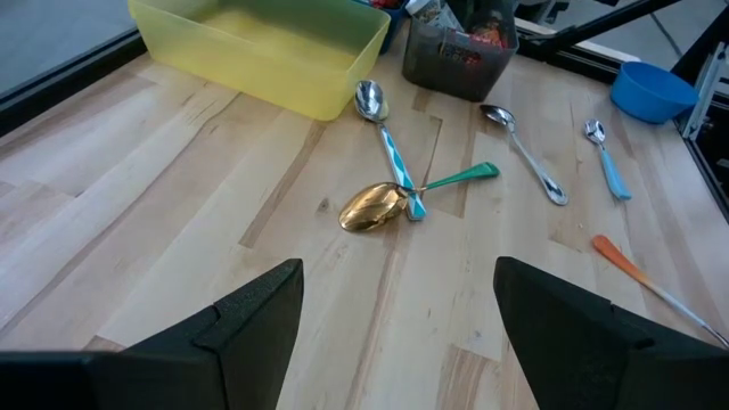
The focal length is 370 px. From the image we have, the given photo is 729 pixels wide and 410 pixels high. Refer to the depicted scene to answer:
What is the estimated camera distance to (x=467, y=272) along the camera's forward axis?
31.6 centimetres

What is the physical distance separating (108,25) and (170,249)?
2293 millimetres

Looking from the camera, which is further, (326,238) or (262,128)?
(262,128)

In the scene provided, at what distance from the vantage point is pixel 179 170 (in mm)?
327

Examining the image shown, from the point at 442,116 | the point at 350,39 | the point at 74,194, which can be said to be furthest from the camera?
the point at 350,39

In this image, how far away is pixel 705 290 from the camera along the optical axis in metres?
0.36

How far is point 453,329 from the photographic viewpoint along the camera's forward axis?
27.9 cm

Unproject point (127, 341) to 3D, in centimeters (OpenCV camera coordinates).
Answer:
(-15.2, 8.4, 23.0)

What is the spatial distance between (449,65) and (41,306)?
0.47 m

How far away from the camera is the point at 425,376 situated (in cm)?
25.2

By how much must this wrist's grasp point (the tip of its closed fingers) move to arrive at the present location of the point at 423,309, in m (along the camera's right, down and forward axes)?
(0.033, 0.059, 0.175)

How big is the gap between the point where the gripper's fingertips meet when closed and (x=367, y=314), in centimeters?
17.5

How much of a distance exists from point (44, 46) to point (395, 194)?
2200 millimetres

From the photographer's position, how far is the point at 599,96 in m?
0.60

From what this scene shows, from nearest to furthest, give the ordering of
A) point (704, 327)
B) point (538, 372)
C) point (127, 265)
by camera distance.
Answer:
point (538, 372) → point (127, 265) → point (704, 327)

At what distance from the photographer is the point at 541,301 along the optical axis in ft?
0.27

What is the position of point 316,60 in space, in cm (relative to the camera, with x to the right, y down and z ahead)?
(-6.9, -19.7, 49.2)

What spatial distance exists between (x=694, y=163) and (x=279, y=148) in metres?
0.57

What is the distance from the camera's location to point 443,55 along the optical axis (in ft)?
1.53

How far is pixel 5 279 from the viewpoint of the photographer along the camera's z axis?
0.24 meters

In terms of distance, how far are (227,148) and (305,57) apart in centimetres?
20.7

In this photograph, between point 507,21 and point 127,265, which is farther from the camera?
point 507,21

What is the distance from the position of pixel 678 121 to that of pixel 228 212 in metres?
0.68

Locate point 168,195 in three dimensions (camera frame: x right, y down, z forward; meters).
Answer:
(-0.167, -0.011, 0.307)

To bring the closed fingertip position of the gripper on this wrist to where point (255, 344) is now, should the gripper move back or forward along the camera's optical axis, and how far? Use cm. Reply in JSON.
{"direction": "back", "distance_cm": 3.8}

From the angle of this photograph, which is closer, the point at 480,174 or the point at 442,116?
the point at 480,174

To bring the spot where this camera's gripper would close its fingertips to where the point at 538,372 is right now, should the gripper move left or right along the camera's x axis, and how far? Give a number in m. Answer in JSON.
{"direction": "right", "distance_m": 0.030}
